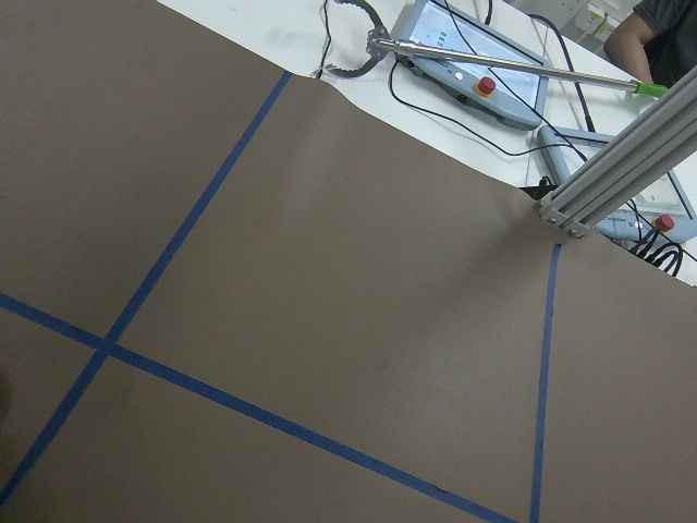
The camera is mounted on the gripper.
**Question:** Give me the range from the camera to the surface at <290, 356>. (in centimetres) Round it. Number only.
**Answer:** 45

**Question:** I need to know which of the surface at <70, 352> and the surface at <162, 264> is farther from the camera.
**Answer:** surface at <162, 264>

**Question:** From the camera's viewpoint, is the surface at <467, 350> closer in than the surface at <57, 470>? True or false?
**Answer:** false

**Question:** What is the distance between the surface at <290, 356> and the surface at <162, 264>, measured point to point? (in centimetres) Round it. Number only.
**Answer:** 14

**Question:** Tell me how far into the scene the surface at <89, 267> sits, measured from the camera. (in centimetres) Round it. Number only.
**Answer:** 43

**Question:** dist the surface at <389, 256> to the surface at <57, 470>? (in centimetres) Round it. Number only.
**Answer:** 35

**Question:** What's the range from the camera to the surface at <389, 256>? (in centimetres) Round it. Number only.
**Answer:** 54

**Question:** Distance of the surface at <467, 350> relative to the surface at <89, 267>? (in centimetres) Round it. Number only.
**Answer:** 36

